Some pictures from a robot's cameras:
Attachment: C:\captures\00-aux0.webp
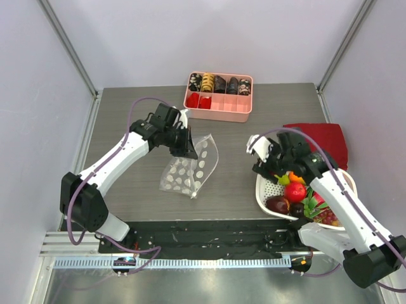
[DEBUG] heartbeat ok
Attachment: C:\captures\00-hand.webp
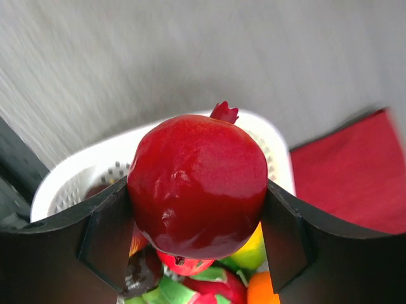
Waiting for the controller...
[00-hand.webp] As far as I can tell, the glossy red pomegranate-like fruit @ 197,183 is 4.0 inches from the camera.
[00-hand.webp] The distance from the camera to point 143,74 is 10.8 inches.
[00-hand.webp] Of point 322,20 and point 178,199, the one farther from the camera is point 322,20.
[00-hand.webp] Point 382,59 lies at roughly 14.0 inches from the camera.
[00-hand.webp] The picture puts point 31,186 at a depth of 11.2 inches.
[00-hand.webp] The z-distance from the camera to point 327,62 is 13.0 inches.
